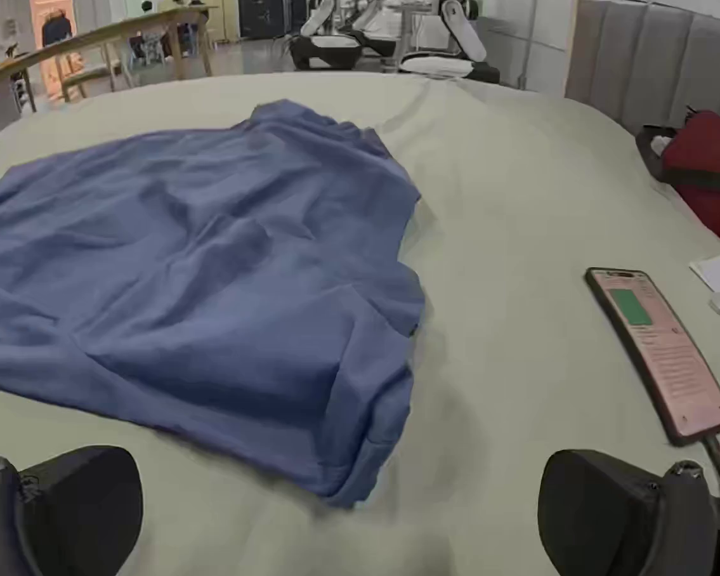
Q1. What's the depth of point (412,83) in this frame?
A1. 0.806 metres.

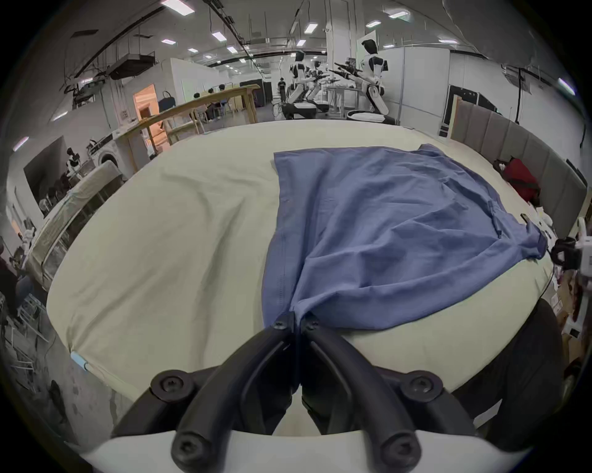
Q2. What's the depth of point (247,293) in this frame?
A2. 0.179 metres.

